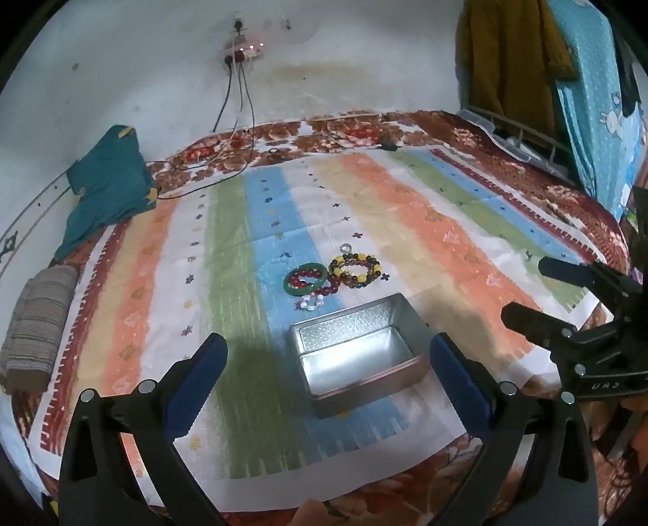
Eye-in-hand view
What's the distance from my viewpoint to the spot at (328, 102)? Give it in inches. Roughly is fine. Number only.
38
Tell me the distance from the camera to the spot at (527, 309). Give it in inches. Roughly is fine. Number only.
4
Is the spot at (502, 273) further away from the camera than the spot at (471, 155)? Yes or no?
no
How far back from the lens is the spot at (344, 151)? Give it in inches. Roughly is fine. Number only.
33
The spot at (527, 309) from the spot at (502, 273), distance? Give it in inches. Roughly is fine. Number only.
14
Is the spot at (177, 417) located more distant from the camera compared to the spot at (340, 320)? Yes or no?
no
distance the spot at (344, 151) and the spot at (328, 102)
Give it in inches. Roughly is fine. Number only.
14
